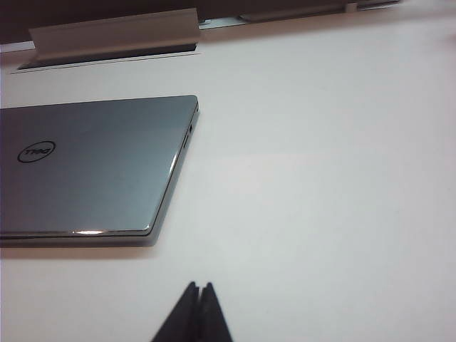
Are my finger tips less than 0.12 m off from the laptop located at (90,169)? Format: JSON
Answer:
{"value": false}
